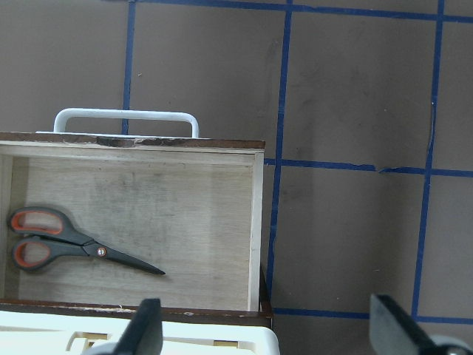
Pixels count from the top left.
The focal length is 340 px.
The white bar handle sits 33.8 centimeters from the gripper's fingertips.
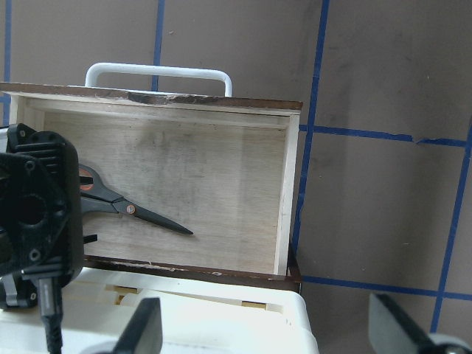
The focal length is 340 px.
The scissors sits 31.4 centimeters from the gripper's fingertips.
